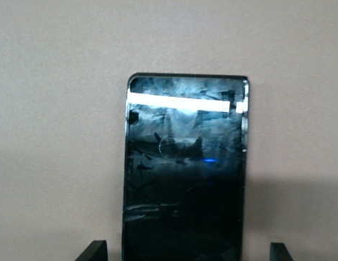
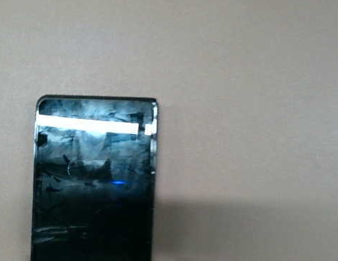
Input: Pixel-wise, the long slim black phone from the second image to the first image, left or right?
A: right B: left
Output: A
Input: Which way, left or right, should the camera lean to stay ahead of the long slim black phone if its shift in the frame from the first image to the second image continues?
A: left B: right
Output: A
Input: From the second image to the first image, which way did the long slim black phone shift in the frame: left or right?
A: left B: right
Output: B
